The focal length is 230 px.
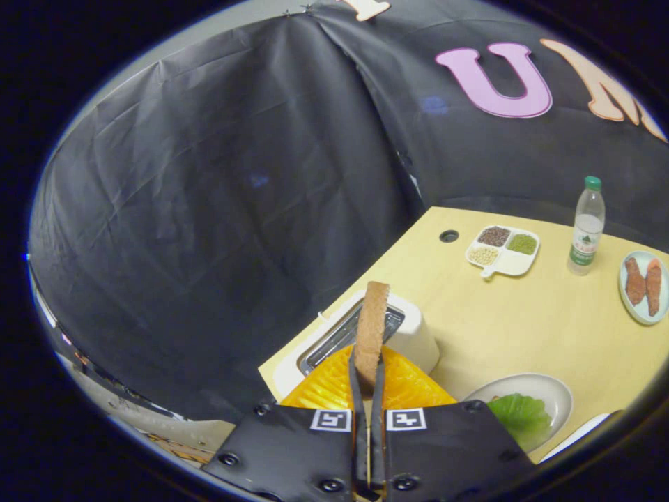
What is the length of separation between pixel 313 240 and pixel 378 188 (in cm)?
31.2

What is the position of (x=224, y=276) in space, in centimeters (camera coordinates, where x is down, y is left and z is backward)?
(8.9, 36.0, -68.0)

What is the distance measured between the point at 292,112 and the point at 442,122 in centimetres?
46.7

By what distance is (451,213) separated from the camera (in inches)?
25.58

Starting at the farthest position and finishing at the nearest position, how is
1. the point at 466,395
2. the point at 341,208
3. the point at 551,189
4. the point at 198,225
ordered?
1. the point at 341,208
2. the point at 198,225
3. the point at 551,189
4. the point at 466,395

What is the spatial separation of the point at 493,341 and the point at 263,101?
3.023ft

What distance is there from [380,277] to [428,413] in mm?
509

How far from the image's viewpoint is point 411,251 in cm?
58.6

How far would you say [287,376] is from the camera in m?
0.235

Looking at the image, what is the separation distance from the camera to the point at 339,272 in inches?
33.33

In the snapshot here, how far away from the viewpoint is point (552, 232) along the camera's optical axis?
36.6cm

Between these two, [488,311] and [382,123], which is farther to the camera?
[382,123]

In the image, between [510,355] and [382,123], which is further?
[382,123]

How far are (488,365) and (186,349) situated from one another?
37.22 inches

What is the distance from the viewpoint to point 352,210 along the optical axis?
0.799 m

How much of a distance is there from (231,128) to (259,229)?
38.9 centimetres

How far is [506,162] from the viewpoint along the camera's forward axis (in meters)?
0.456

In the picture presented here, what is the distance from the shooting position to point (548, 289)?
0.279 m

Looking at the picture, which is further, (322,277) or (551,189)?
(322,277)

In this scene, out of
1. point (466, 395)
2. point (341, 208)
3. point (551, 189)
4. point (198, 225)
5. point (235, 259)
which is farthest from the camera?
point (341, 208)

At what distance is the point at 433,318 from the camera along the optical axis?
0.383 m

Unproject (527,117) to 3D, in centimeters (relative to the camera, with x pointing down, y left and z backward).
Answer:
(-38.8, -43.8, -29.7)

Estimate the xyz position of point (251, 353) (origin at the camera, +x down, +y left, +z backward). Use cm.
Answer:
(45.8, 35.0, -78.5)
